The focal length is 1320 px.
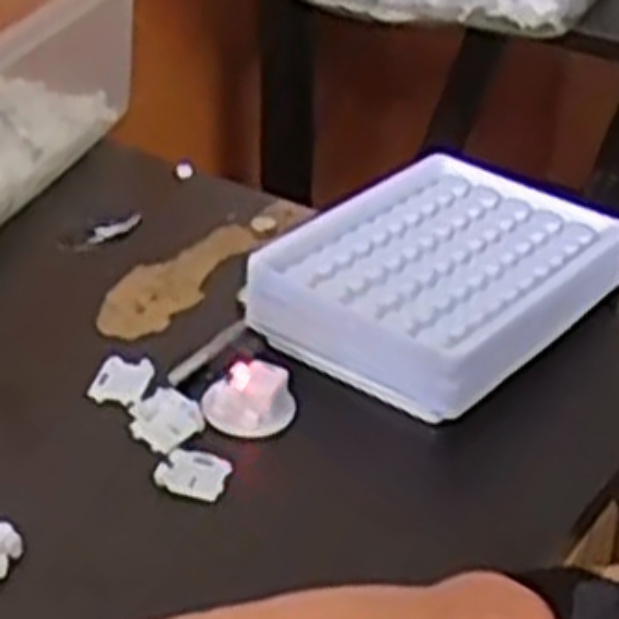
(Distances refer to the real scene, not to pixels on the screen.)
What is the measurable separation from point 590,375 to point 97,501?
0.235 meters

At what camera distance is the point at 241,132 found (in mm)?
1012

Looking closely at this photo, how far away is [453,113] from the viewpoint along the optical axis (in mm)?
1041

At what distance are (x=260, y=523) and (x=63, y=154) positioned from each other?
26.3cm

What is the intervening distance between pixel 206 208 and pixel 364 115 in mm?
834

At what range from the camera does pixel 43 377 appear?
0.503 metres

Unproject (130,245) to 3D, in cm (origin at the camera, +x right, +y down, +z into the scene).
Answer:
(-7.8, -2.8, 58.1)

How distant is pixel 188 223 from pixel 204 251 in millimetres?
30

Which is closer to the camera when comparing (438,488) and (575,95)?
(438,488)

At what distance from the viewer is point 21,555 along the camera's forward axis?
16.48 inches

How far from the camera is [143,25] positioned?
0.972 m

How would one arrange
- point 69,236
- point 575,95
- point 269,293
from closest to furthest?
point 269,293 → point 69,236 → point 575,95

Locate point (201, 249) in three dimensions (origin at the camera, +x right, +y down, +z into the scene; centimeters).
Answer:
(-4.7, -2.6, 57.4)

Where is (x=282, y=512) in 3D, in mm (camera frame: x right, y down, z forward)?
(-9, 70, 454)

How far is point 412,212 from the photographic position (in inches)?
21.70

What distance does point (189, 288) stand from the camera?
0.551 meters

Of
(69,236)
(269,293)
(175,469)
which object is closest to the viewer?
(175,469)

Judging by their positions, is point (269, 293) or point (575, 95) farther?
point (575, 95)

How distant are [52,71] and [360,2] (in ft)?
0.678

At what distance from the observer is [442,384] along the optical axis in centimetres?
45.9

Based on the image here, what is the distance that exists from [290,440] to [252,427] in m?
0.015

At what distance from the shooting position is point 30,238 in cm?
58.7

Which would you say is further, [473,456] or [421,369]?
[473,456]
